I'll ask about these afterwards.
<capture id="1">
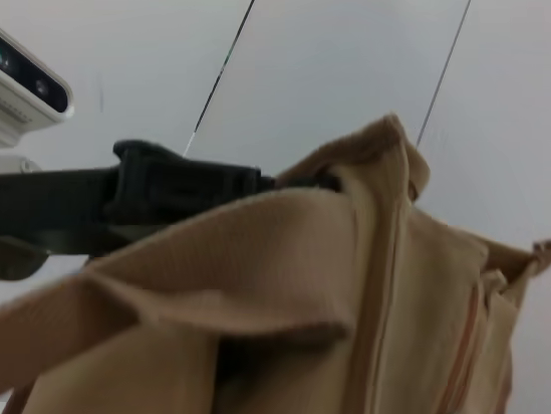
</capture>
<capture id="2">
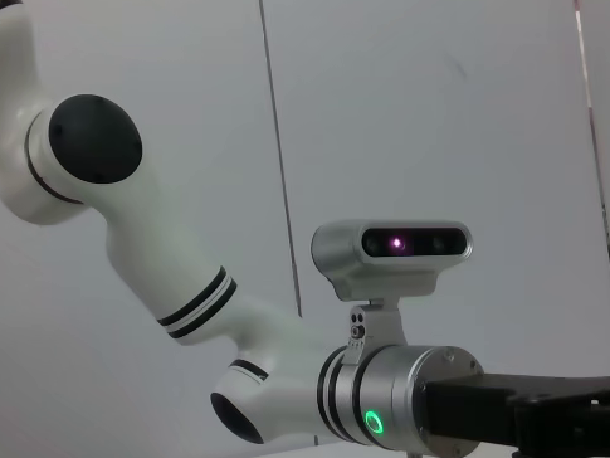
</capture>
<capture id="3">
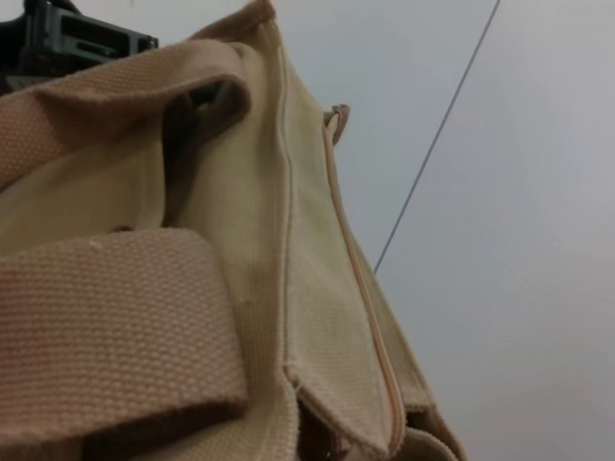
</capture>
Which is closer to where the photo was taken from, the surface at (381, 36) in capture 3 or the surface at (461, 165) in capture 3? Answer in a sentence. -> That's the surface at (461, 165) in capture 3.
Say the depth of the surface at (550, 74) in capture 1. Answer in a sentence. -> It's roughly 609 millimetres from the lens.
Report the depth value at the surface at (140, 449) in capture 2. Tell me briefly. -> Depth: 854 millimetres.
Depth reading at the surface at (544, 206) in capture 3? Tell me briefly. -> Roughly 479 millimetres.
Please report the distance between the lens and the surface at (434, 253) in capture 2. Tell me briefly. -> Somewhere near 501 millimetres.
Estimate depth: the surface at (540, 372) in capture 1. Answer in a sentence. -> The camera is 510 millimetres from the surface at (540, 372) in capture 1.
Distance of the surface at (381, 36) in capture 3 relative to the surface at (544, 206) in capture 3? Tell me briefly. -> approx 270 millimetres
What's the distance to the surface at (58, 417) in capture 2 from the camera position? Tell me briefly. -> 842 millimetres from the camera.
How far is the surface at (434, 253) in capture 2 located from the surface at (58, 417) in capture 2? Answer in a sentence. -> I get 527 millimetres.
